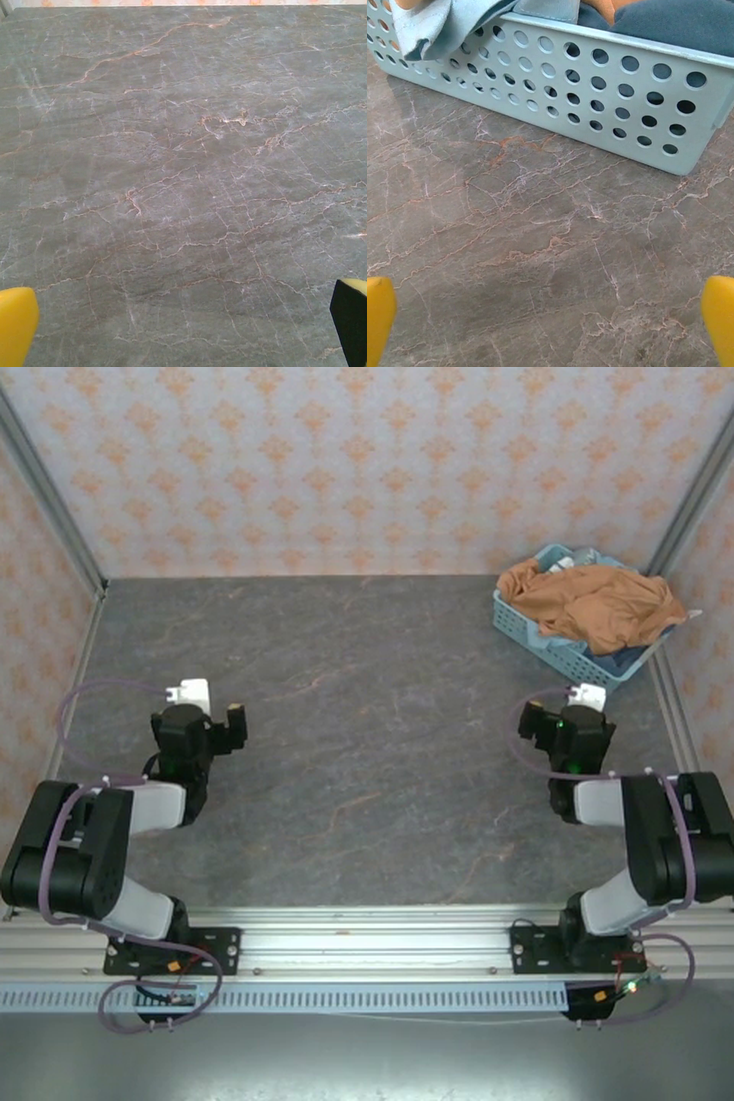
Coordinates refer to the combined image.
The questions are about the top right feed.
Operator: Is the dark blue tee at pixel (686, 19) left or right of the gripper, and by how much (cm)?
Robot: right 5.3
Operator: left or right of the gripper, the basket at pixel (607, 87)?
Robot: right
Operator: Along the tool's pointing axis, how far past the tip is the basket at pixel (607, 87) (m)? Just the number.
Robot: 0.094
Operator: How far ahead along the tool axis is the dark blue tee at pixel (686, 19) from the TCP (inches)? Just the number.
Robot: 2.5
